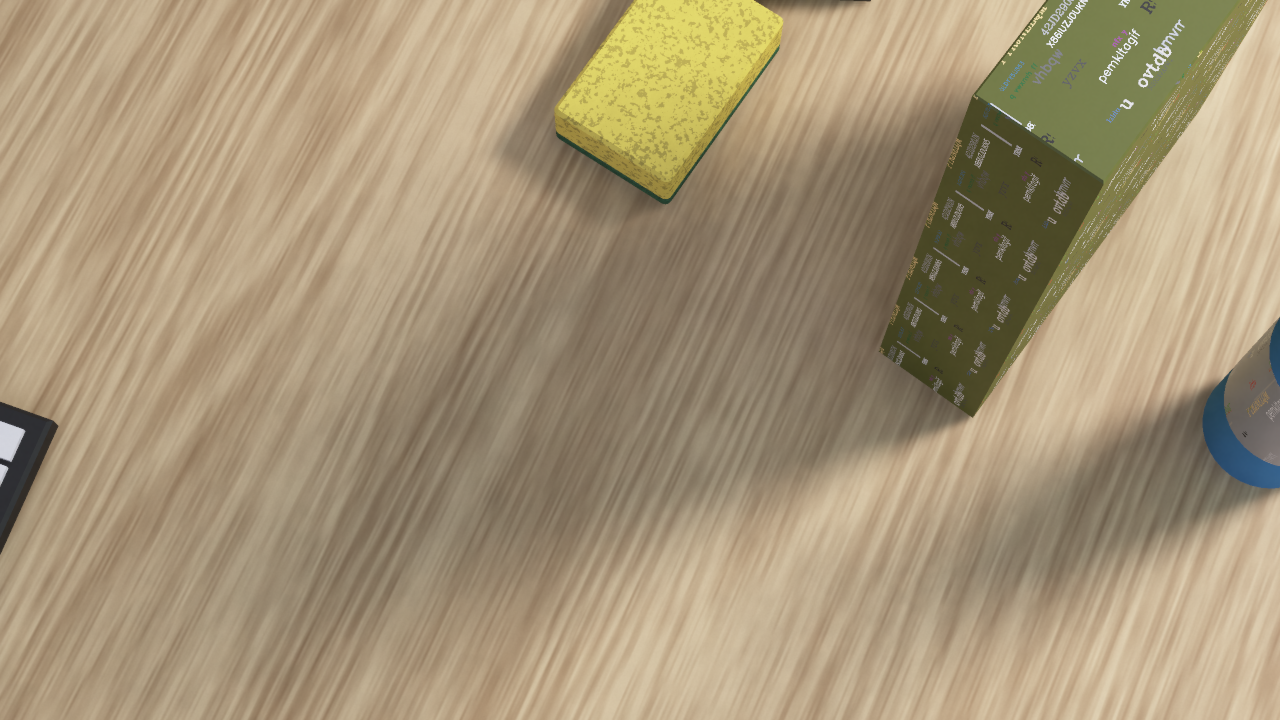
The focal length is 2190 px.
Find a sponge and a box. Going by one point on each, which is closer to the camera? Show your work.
Sponge: at (666, 87), depth ≈ 106.1 cm
Box: at (1050, 175), depth ≈ 77.7 cm
Compare the depths: 77.7 < 106.1
Answer: box
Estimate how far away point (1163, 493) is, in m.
1.037
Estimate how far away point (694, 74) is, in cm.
106.3
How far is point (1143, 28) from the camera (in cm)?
77.2
